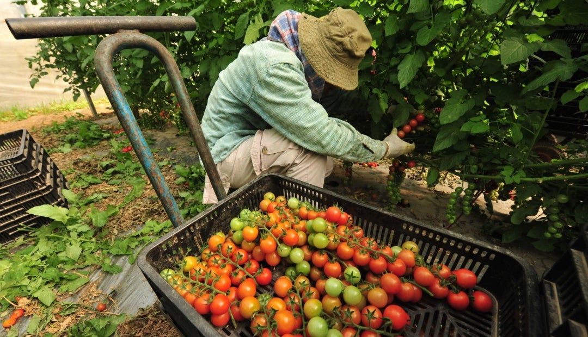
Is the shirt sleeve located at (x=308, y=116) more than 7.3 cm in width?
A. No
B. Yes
B. Yes
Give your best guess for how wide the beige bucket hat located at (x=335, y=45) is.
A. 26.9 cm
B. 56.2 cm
A. 26.9 cm
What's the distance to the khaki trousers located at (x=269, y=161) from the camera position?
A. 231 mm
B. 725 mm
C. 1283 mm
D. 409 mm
C. 1283 mm
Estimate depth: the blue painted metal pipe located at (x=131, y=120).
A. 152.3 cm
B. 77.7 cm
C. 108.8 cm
B. 77.7 cm
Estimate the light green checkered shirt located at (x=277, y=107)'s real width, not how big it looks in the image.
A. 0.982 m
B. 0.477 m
B. 0.477 m
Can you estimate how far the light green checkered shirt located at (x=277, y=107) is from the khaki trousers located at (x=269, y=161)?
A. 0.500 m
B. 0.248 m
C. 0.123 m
B. 0.248 m
